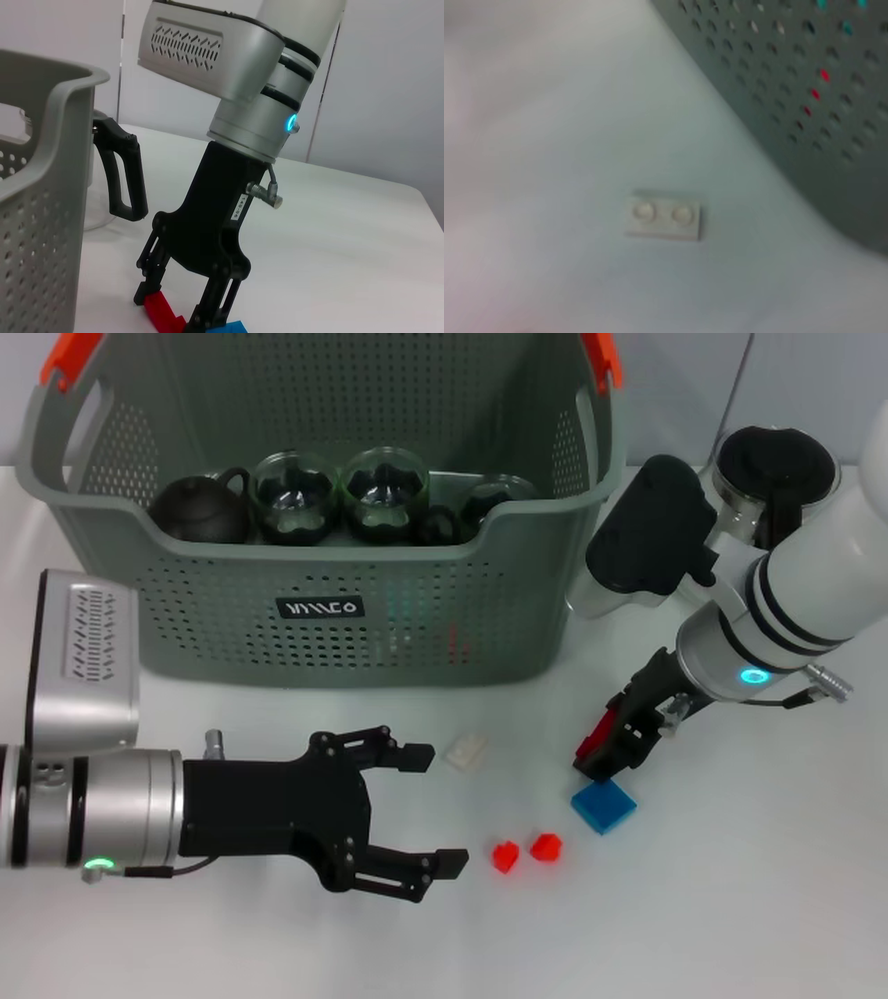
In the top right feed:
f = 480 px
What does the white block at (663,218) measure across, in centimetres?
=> Around 1.7 centimetres, I'd say.
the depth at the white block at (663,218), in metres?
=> The camera is 0.201 metres from the white block at (663,218).
